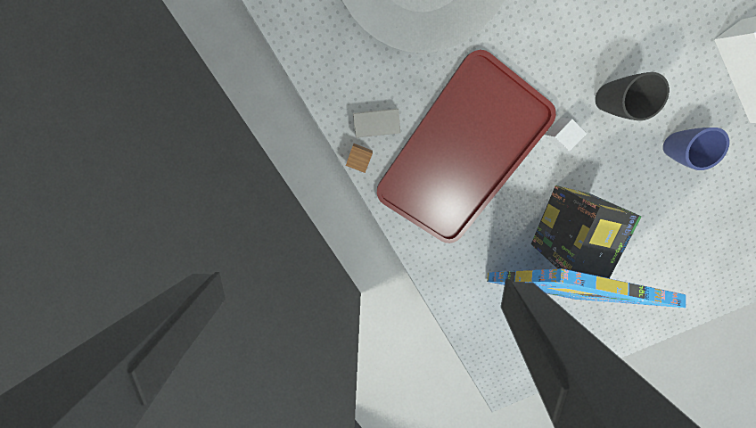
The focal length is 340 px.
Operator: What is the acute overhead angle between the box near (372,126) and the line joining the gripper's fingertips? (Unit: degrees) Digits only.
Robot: 6
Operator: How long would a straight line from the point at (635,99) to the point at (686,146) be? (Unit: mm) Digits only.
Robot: 85
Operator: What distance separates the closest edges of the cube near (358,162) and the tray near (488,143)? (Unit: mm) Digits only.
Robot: 26
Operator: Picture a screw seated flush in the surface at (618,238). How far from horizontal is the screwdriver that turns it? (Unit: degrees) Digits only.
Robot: 90
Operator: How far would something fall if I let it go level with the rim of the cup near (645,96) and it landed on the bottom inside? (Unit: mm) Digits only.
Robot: 55
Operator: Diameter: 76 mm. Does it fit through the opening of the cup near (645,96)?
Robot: nope
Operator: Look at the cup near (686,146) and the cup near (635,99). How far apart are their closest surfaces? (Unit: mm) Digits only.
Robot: 70
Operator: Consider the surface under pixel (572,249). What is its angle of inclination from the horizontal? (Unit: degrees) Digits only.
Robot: 90
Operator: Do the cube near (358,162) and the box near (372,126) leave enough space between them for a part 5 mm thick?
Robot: yep
